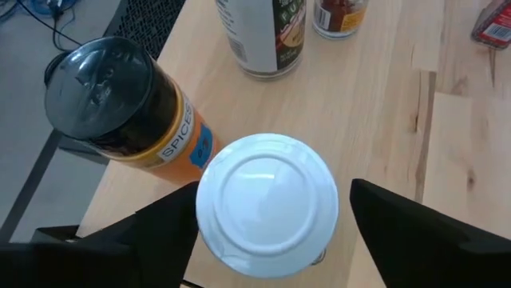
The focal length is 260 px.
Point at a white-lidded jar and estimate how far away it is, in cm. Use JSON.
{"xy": [267, 203], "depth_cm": 7.7}
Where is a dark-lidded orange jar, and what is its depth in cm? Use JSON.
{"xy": [120, 101], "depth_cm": 9.3}
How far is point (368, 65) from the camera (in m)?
0.207
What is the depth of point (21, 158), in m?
1.235
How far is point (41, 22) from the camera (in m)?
1.475
